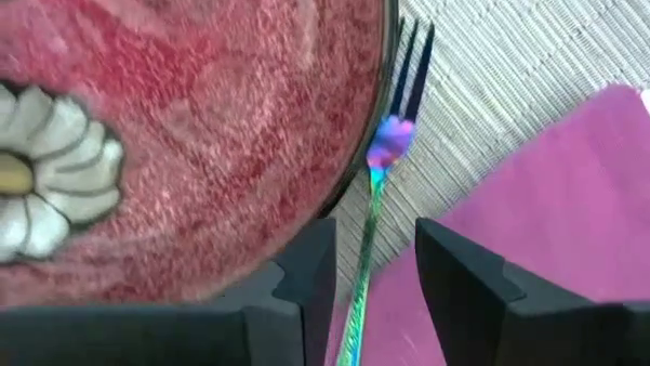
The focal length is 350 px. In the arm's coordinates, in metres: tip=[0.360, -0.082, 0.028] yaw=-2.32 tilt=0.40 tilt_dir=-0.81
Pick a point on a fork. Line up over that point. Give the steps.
Fork: at (395, 131)
Where the gripper would land: (371, 224)
Gap right in the picture ≈ 0.011 m
Gap up in the picture ≈ 0.039 m
Picture right, in the arm's axes = (cos(yaw), sin(yaw)) = (cos(-2.32), sin(-2.32)) = (-0.681, -0.732)
Picture up, in the arm's axes = (-sin(yaw), cos(yaw)) = (0.732, -0.681)
Move = gap right × picture right + gap up × picture up = 0.011 × (-0.681, -0.732) + 0.039 × (0.732, -0.681) = (0.021, -0.035) m
Goal = tip + move = (0.360, -0.082) + (0.021, -0.035) = (0.381, -0.117) m
Length of the move = √(0.021² + (-0.035)²) = 0.041 m
Lined up already (within 0.02 m)? 0.041 ≥ 0.02, so no
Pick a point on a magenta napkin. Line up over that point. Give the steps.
Magenta napkin: at (580, 208)
Where the gripper would land: (371, 224)
Gap right in the picture ≈ 0.095 m
Gap up in the picture ≈ 0.006 m
Picture right, in the arm's axes = (cos(yaw), sin(yaw)) = (cos(-2.32), sin(-2.32)) = (-0.681, -0.732)
Picture up, in the arm's axes = (-sin(yaw), cos(yaw)) = (0.732, -0.681)
Move = gap right × picture right + gap up × picture up = 0.095 × (-0.681, -0.732) + 0.006 × (0.732, -0.681) = (-0.060, -0.074) m
Goal = tip + move = (0.360, -0.082) + (-0.060, -0.074) = (0.300, -0.156) m
Length of the move = √((-0.060)² + (-0.074)²) = 0.095 m
Lined up already (within 0.02 m)? 0.095 ≥ 0.02, so no
